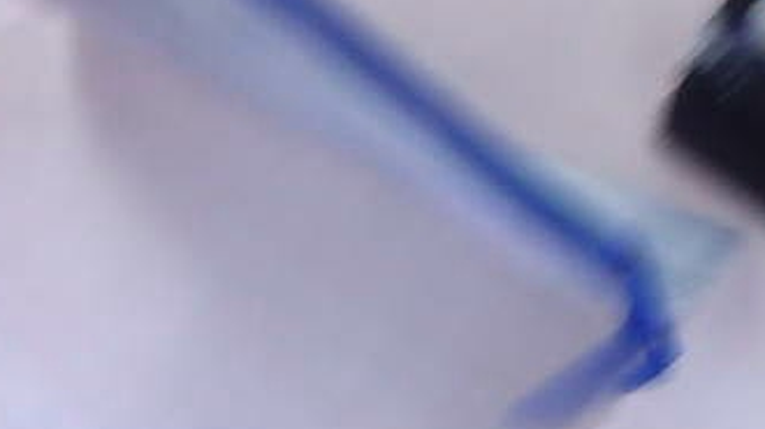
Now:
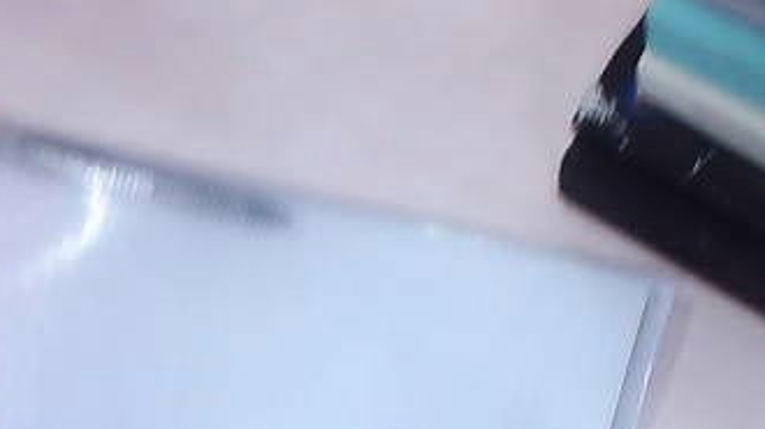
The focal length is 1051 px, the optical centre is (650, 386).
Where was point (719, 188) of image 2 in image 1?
out of view
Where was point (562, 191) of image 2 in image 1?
[666, 130]
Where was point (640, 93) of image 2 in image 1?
[758, 28]
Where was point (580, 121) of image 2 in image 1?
[691, 53]
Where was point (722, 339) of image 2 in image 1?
out of view
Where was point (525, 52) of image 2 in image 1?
out of view
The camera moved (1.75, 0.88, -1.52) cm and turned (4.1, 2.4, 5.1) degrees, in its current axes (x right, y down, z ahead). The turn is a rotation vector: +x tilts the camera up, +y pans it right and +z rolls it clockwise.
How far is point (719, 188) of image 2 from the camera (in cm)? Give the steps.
Match in image 1: out of view, so can't triangulate
Depth by eye ≈ 43.1 cm
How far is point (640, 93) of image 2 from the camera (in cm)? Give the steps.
Match in image 1: (758, 28)
Lens distortion: small
Corrected for the turn = (758, 28) rotated by (-4.1, -2.4, -5.1) degrees = (684, 105)
Parallax in x = 684 - 640 = 44 px
Pixels from centre = 684 - 650 = 34 px
Depth = (focal length * move right - pixels from centre * move ahead) / parallax = (1051 * 1.75 - 34 * (-1.52)) / 44 = (1839.25 - (-51.68)) / 44 = 1890.93 / 44 = 43.0 cm
